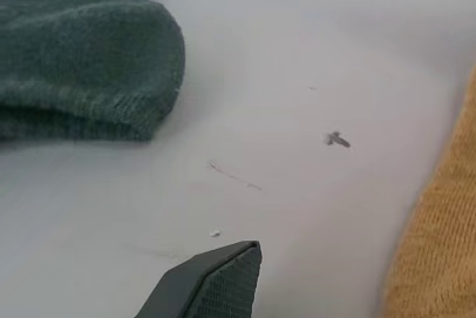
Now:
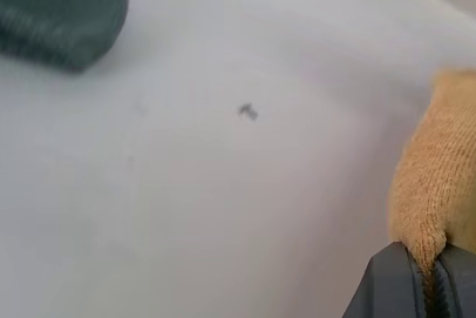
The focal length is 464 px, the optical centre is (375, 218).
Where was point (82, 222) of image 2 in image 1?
out of view
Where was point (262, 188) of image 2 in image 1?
[379, 237]
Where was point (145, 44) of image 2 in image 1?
[211, 88]
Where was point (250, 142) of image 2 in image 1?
[351, 179]
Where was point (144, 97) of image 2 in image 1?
[221, 152]
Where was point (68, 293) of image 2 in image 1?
out of view
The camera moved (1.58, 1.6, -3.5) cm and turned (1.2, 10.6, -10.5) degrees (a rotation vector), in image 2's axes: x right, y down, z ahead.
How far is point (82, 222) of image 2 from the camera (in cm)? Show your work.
Same point in image 1: out of view, so can't triangulate
Depth ≈ 12.3 cm
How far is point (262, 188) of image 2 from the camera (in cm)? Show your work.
Same point in image 1: (379, 237)
Lens distortion: small
With the camera's turn undone = (379, 237) rotated by (-1.2, -10.6, 10.5) degrees = (288, 240)
Parallax in y = 240 − 188 = 52 px
Pixels from centre = 240 − 218 = 22 px
Depth = (focal length × move down − pixels from centre × move ahead) ÷ parallax = (464 × 1.6 − 22 × (-3.5)) ÷ 52 = (742.4 − (-77)) ÷ 52 = 819.4 ÷ 52 = 15.8 cm
